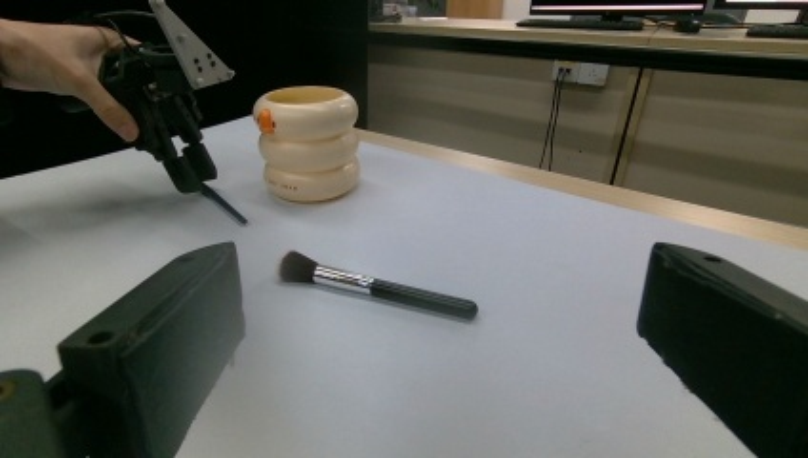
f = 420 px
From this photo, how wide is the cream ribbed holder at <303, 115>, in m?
Around 0.094 metres.
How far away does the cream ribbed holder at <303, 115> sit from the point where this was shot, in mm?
Around 372 millimetres.
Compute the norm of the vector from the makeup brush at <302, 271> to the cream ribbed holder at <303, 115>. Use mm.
Around 151 millimetres.
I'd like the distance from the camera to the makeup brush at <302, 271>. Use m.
Around 0.302 metres.
